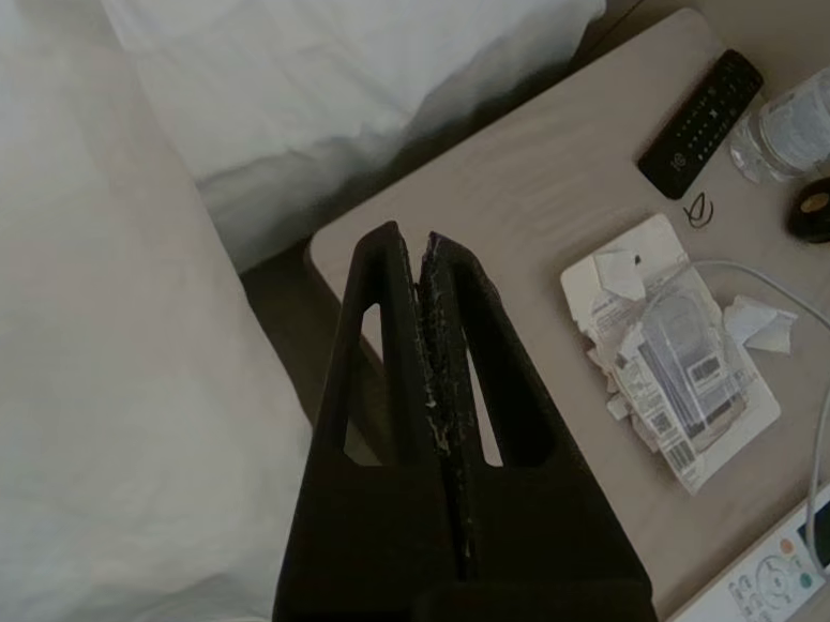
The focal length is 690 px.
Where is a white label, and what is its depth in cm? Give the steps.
Position in the image: (805, 136)
Endpoints: (787, 93), (824, 159)
Apparent size = sqrt((824 - 787)^2 + (159 - 93)^2) = 76 px
Real size: about 6.2 cm
Distance from the camera = focal length * real size / apparent size = 690 * 6.2 / 76 = 56.3 cm
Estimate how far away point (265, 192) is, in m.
0.462
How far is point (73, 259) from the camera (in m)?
0.284
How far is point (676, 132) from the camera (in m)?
0.584
